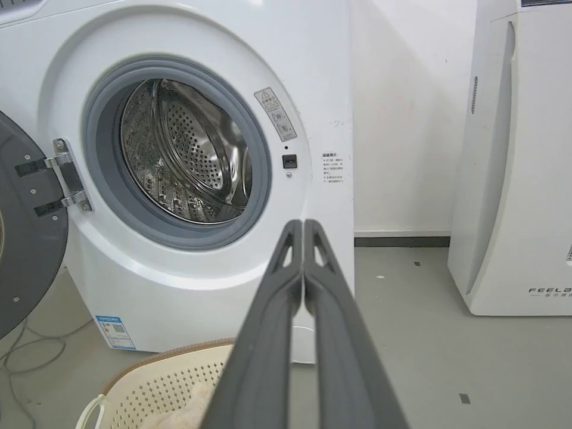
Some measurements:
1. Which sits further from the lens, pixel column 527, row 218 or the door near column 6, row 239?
Pixel column 527, row 218
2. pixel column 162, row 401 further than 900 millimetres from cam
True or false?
False
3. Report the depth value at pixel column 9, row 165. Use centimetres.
About 46 centimetres
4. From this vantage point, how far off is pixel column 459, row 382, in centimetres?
About 59 centimetres
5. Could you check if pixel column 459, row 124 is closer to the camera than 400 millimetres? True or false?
False
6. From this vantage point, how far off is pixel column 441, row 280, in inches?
About 34 inches
